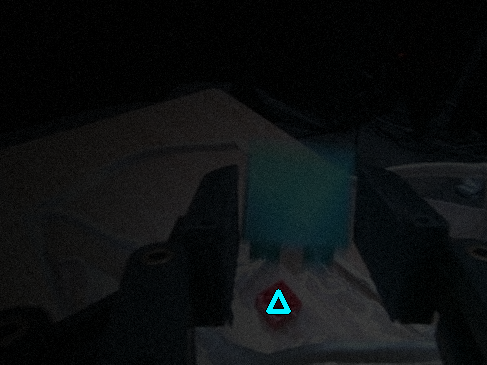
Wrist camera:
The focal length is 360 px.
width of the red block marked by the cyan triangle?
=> approx. 0.039 metres
